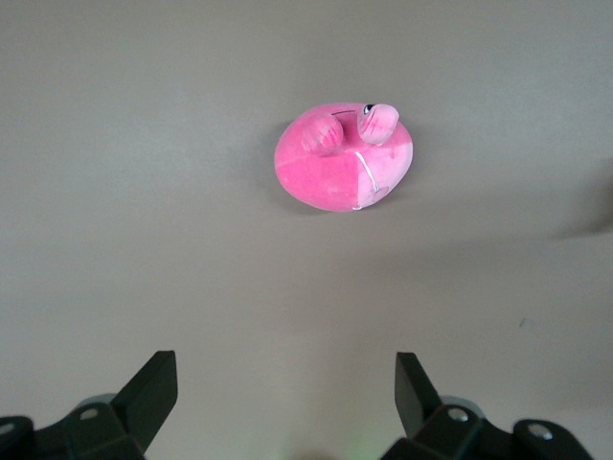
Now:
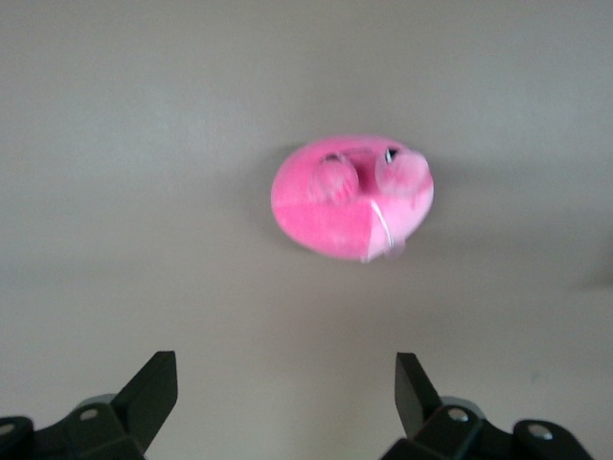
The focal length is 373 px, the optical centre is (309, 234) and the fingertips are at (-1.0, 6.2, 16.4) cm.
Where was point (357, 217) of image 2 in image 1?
[345, 165]
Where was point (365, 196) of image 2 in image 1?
[350, 147]
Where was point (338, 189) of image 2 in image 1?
[325, 135]
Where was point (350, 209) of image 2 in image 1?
[338, 158]
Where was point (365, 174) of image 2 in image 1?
[349, 129]
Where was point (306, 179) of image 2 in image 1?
[302, 137]
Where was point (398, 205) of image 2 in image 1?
[379, 154]
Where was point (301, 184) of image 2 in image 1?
[297, 142]
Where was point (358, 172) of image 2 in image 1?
[343, 126]
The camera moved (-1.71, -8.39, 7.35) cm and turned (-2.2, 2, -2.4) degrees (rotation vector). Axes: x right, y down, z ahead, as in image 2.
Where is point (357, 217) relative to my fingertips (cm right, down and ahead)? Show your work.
Same point in image 1: (345, 165)
Lens distortion: small
Corrected for the turn = (345, 165) rotated by (2.2, -2, 2.4) degrees = (335, 152)
Parallax in y = 152 - 217 = -65 px
Pixels from centre = 152 - 234 = -82 px
Depth = (focal length * move down - pixels from centre * move ahead) / parallax = (373 * (-8.39) - (-82) * 7.35) / (-65) = (-3129.47 - (-602.7)) / (-65) = -2526.77 / (-65) = 38.9 cm
Right of the camera = (x - centre x) * depth / focal length = (357 - 309) * 38.9 / 373 = 5.0 cm
Down from the camera = (y - centre y) * depth / focal length = (217 - 234) * 38.9 / 373 = -1.8 cm
From the fingertips = (right, down, depth) - fingertips = (5.0, -1.8, 38.9) - (-1.0, 6.2, 16.4) = (6.0, -8.0, 22.5) cm
Would closing now pinch that exact spot? no
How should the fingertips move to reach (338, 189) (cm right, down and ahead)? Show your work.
Same point in image 1: (325, 135)
Lens distortion: small
Corrected for the turn = (325, 135) rotated by (2.2, -2, 2.4) degrees = (317, 120)
Parallax in y = 120 - 189 = -69 px
Pixels from centre = 120 - 234 = -114 px
Depth = (focal length * move down - pixels from centre * move ahead) / parallax = (373 * (-8.39) - (-114) * 7.35) / (-69) = (-3129.47 - (-837.9)) / (-69) = -2291.57 / (-69) = 33.2 cm
Right of the camera = (x - centre x) * depth / focal length = (338 - 309) * 33.2 / 373 = 2.6 cm
Down from the camera = (y - centre y) * depth / focal length = (189 - 234) * 33.2 / 373 = -4.0 cm
From the fingertips = (right, down, depth) - fingertips = (2.6, -4.0, 33.2) - (-1.0, 6.2, 16.4) = (3.6, -10.2, 16.8) cm
Would closing now pinch that exact spot? no
